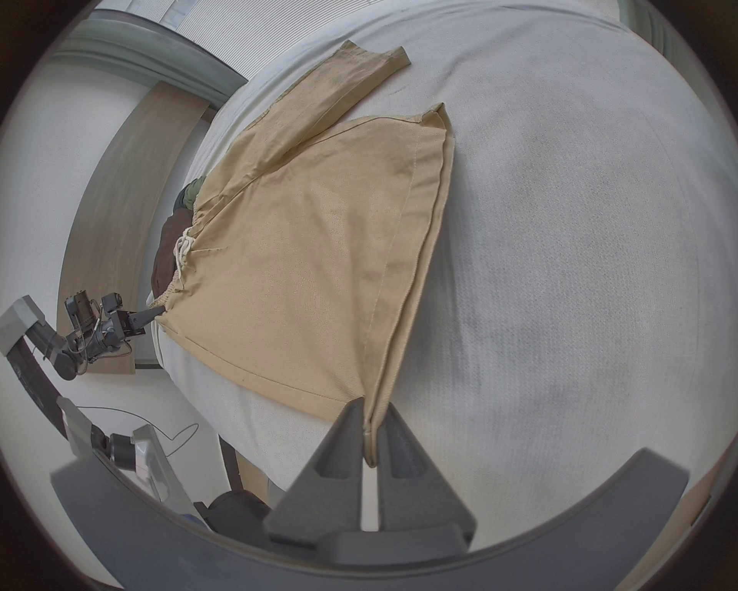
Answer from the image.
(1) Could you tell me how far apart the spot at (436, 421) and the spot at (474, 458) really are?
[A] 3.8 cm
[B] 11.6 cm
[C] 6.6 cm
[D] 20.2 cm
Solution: [A] 3.8 cm
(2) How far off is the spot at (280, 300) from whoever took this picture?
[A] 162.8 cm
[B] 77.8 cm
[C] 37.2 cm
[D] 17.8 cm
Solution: [D] 17.8 cm
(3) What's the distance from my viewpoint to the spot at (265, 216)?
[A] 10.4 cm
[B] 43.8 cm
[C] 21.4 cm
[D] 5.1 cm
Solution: [C] 21.4 cm
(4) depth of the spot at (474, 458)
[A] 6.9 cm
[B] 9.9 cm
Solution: [B] 9.9 cm
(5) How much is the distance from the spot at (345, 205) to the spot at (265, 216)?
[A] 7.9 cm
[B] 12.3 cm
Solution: [B] 12.3 cm
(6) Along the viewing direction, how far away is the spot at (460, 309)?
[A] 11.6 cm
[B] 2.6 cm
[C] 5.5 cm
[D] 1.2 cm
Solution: [A] 11.6 cm
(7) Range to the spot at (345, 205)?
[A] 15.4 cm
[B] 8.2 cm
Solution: [A] 15.4 cm
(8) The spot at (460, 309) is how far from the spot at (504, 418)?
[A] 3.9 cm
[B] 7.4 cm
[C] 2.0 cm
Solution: [B] 7.4 cm
